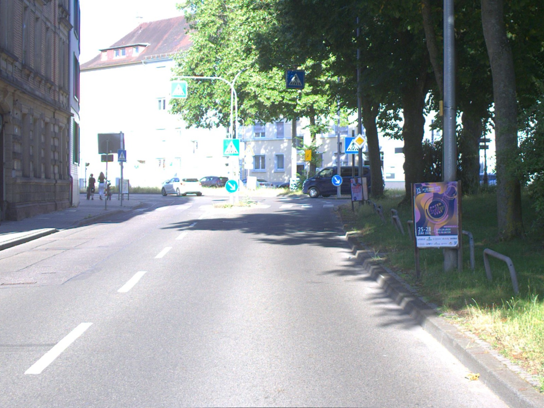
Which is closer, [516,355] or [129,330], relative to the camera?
[516,355]

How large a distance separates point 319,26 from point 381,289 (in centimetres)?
2678

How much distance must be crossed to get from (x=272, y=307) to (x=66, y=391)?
207 inches

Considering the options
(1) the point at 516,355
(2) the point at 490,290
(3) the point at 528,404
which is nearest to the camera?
(3) the point at 528,404

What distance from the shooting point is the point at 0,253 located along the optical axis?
22862mm

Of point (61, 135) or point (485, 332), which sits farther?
point (61, 135)

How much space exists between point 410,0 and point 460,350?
75.6 ft

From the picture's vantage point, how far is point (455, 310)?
11731mm

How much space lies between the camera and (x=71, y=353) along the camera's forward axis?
31.1 feet

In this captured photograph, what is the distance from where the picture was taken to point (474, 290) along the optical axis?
13.1m

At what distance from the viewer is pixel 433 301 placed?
12.7m

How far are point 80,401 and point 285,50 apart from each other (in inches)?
1641

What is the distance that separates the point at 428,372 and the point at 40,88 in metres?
32.0

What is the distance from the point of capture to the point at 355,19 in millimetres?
41127

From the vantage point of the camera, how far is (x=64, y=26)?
46.2 meters

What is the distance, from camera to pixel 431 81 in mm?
37882

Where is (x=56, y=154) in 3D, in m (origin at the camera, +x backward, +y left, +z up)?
(-45.52, 8.42, 1.93)

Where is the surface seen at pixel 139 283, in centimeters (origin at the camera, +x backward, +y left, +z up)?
(-1533, 174, -103)

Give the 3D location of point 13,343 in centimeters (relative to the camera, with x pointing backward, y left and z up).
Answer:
(-1012, 225, -121)

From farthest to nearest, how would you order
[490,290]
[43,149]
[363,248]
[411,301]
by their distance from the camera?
[43,149] > [363,248] > [411,301] > [490,290]

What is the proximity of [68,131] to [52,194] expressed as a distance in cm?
480

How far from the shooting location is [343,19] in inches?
1623

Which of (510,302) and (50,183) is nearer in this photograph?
(510,302)
